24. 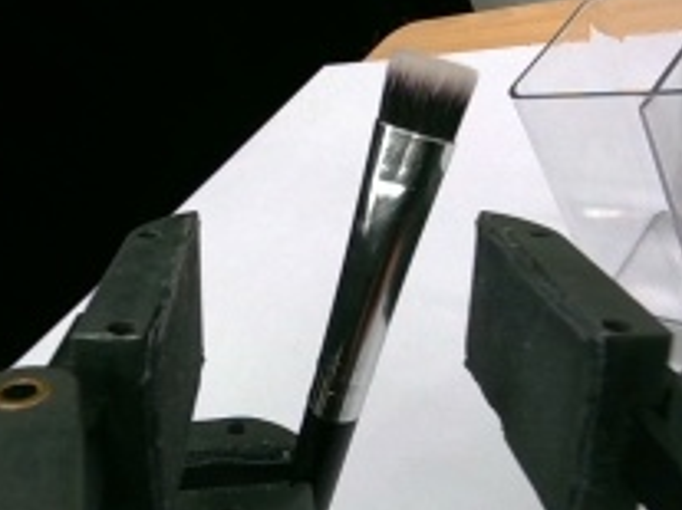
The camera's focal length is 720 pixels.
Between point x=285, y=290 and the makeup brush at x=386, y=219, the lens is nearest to the makeup brush at x=386, y=219.
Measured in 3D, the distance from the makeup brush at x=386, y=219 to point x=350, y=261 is 0.008 m.
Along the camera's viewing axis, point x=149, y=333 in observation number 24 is 0.071 m out.
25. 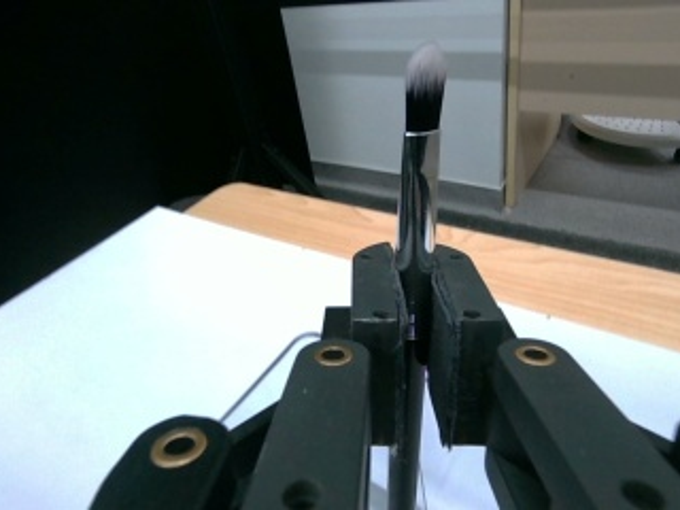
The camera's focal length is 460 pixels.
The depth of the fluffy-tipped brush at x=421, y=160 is 0.086 m.
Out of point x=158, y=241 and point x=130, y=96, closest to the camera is point x=158, y=241.
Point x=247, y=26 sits 1.309 m from the camera.
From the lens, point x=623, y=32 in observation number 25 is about 1.033 m away.
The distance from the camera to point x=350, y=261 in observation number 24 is 0.091 m.
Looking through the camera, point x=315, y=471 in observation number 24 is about 0.106 m away.
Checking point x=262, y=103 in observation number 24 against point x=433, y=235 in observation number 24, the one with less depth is point x=433, y=235 in observation number 24.
